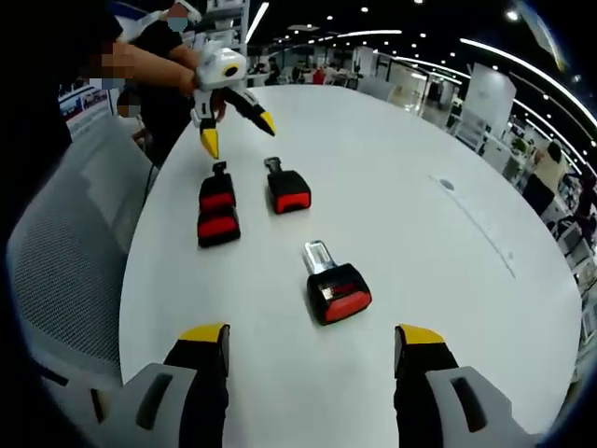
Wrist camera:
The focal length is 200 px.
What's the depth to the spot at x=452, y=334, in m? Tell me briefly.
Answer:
The spot at x=452, y=334 has a depth from the camera of 0.154 metres.
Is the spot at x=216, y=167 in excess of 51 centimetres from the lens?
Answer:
No.
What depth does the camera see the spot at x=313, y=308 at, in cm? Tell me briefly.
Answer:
In camera coordinates, the spot at x=313, y=308 has a depth of 17.6 centimetres.
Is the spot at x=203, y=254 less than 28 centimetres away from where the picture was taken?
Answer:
Yes.
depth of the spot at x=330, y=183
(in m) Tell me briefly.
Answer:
The spot at x=330, y=183 has a depth from the camera of 0.313 metres.
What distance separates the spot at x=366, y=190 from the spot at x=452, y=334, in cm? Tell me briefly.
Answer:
The distance from the spot at x=366, y=190 to the spot at x=452, y=334 is 24.7 centimetres.
